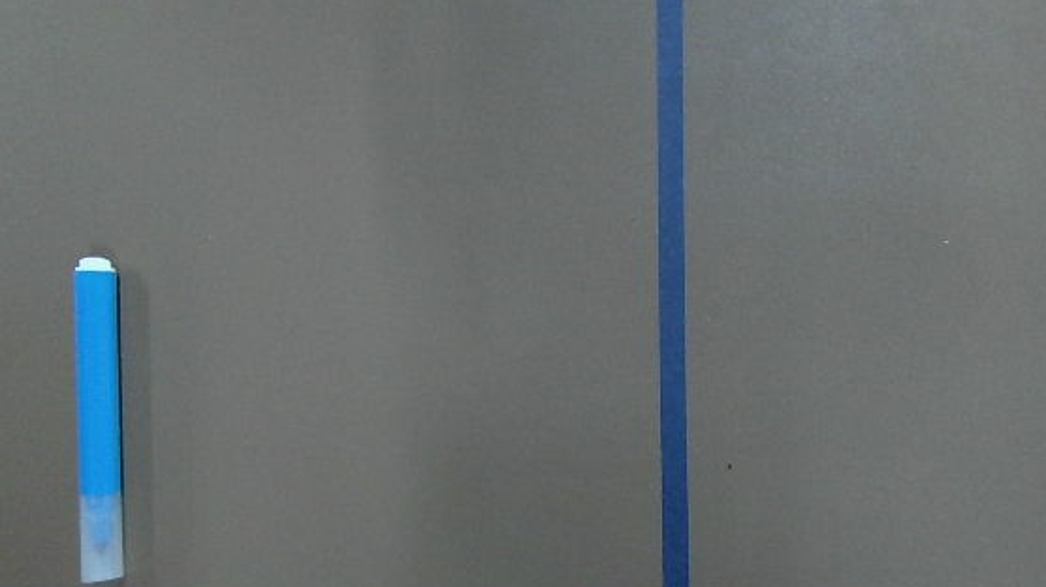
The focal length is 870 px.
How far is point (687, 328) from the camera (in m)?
0.33
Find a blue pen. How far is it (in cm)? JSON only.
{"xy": [98, 365], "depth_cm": 35.9}
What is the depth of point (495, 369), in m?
0.34
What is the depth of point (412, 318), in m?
0.35
